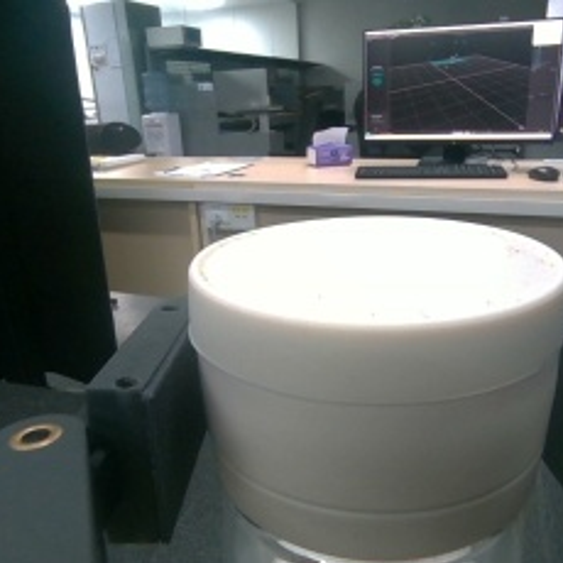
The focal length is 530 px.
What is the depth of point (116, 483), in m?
0.073
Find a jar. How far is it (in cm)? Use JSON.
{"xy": [380, 368], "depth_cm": 6.1}
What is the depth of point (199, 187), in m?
1.636
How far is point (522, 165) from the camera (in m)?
1.657
